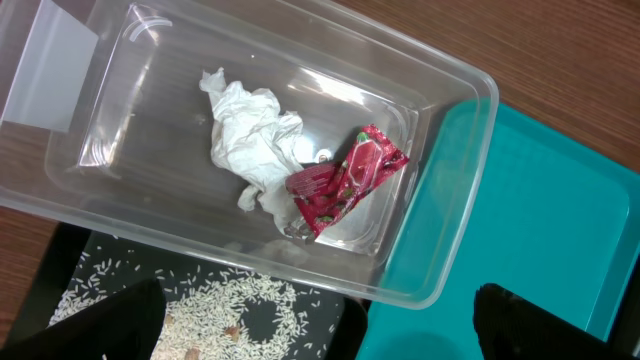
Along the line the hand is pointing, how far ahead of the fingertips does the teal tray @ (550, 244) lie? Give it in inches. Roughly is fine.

The approach-axis offset between the TCP and the teal tray @ (550, 244) is 10 inches.

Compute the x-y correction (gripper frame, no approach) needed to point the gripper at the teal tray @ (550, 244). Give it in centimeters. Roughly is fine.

The alignment correction needed for the teal tray @ (550, 244) in the tool frame is 27 centimeters to the right and 17 centimeters down.

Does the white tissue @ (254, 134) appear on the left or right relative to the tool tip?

Relative to the end effector, the white tissue @ (254, 134) falls on the left.

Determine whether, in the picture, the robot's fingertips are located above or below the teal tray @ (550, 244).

In the picture, the robot's fingertips are below the teal tray @ (550, 244).

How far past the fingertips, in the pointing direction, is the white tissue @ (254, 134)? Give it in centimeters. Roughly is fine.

To be level with the white tissue @ (254, 134), the gripper must still advance 18 centimeters.

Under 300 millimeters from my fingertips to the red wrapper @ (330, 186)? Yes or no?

Yes

